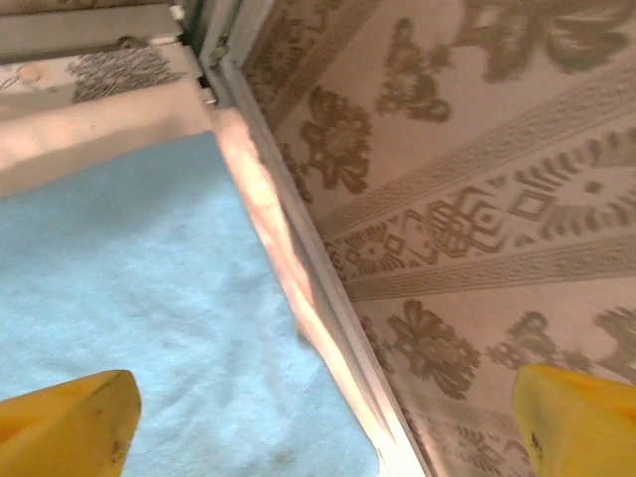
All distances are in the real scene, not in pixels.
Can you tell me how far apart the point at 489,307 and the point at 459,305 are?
19 mm

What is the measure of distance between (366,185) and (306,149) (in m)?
0.059

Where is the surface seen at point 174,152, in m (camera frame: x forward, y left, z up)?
(0.166, 0.063, 0.037)

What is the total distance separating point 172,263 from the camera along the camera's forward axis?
0.526 ft

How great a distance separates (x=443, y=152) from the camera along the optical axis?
174 millimetres

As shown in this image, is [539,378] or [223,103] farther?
[223,103]

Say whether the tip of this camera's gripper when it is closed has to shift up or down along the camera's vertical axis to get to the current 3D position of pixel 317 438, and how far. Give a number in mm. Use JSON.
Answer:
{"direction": "down", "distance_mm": 60}

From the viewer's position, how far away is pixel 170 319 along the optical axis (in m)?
0.157

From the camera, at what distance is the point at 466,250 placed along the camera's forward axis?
185 millimetres

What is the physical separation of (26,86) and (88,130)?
44 millimetres

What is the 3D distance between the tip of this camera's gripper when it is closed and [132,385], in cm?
4.6

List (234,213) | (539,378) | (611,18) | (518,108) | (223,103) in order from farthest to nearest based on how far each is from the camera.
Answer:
1. (223,103)
2. (234,213)
3. (518,108)
4. (611,18)
5. (539,378)

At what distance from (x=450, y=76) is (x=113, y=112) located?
15.1 centimetres

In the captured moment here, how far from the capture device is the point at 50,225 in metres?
0.146

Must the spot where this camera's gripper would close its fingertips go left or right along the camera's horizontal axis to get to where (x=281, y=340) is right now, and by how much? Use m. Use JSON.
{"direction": "left", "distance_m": 0.019}

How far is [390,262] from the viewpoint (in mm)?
236

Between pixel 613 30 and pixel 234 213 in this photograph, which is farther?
pixel 234 213

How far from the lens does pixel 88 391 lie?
0.257ft

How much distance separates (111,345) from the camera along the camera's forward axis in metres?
0.147

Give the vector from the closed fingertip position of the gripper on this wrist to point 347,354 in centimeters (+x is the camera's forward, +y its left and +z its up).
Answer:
(19.4, -1.8, -5.0)

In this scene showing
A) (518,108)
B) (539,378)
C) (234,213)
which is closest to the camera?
(539,378)

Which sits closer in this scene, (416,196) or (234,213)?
(234,213)

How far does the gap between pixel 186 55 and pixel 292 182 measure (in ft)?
0.355

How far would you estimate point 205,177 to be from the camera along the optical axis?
0.168m

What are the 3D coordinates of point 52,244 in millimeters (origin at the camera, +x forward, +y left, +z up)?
(145, 101, -3)

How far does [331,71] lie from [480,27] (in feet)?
0.302

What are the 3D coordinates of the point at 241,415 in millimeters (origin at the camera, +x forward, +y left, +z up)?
(169, 35, -78)
